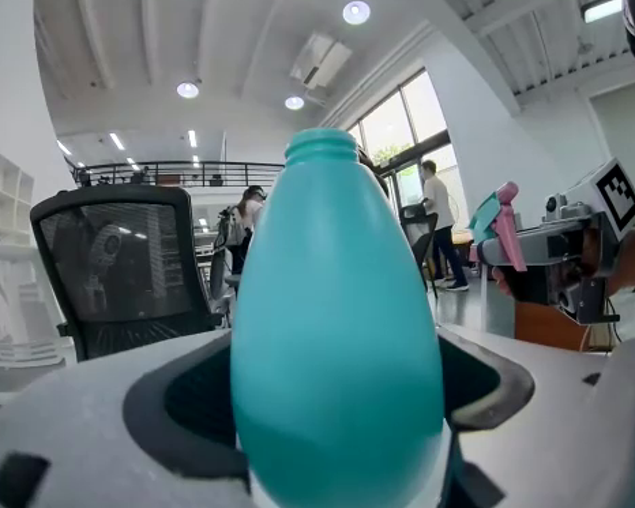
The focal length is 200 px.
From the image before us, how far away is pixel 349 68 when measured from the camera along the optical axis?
4012mm

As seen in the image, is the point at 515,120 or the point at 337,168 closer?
the point at 337,168

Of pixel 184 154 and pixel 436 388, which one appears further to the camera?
pixel 184 154

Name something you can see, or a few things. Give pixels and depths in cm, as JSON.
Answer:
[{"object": "spray bottle", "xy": [337, 345], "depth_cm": 6.5}]

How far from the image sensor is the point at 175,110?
162.69 inches

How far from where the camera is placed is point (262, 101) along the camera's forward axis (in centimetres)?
508.1

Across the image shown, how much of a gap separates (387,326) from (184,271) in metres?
0.543

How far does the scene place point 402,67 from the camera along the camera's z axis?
3.195 metres

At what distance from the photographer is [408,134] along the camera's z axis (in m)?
4.091

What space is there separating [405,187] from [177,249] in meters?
5.131

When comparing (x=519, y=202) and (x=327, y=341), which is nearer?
(x=327, y=341)

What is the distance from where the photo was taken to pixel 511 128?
2.004 m

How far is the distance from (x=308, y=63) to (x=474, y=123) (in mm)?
4062

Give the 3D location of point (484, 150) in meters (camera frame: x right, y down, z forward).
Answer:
(2.755, -1.667, 2.496)

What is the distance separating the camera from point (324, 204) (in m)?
0.080

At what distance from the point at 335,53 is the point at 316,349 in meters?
5.739

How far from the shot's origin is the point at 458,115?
105.01 inches

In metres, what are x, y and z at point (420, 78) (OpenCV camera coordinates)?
(2.270, -3.943, 3.292)
